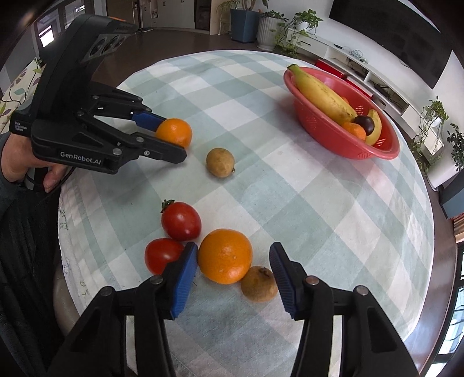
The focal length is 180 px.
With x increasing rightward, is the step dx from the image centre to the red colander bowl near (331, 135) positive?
yes
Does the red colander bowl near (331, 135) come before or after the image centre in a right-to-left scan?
before
